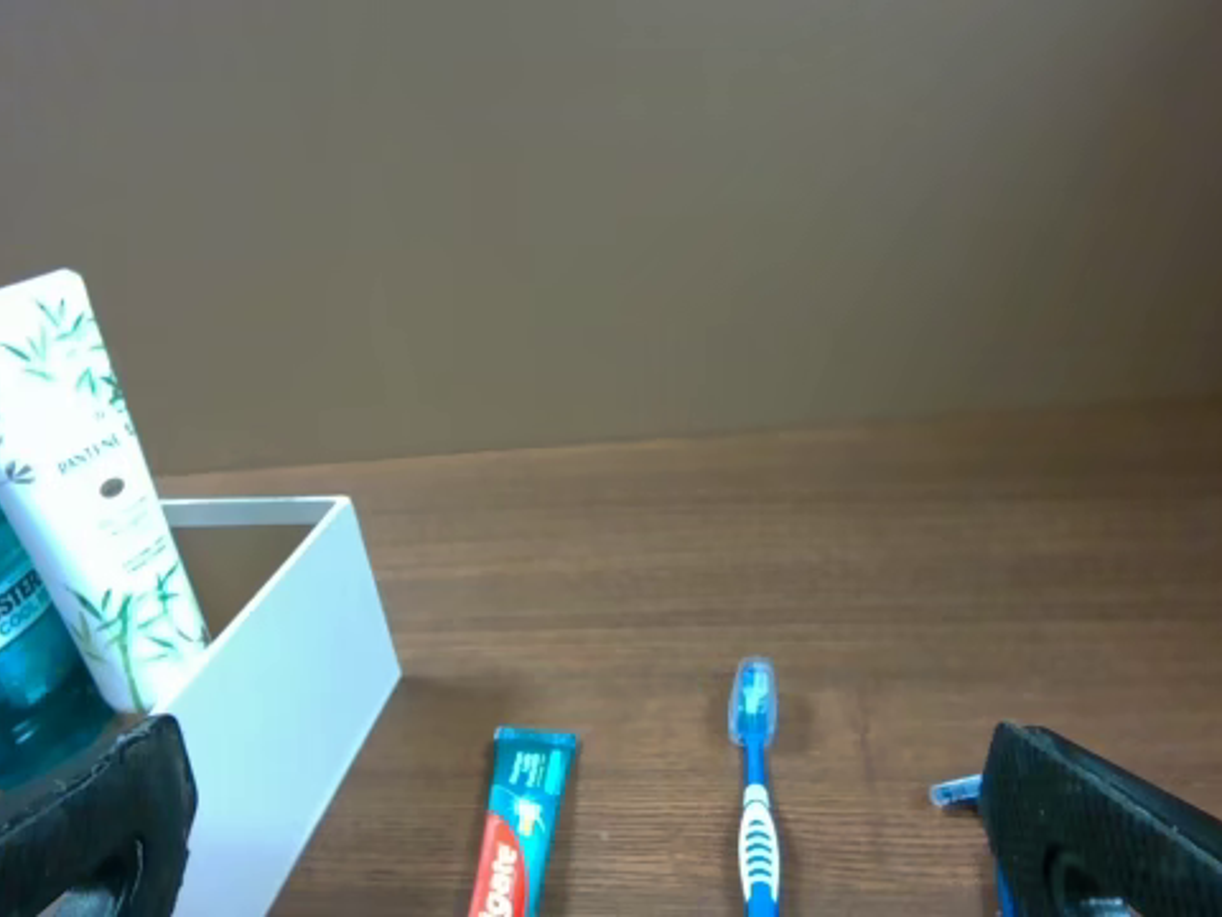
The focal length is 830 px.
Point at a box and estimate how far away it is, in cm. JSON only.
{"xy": [286, 696], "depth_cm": 30.8}
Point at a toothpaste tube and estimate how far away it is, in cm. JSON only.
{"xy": [533, 752], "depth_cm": 33.6}
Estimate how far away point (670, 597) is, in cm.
44.1
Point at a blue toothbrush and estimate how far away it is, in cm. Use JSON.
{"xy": [754, 709], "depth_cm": 33.2}
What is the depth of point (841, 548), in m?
0.463
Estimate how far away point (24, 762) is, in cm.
34.3
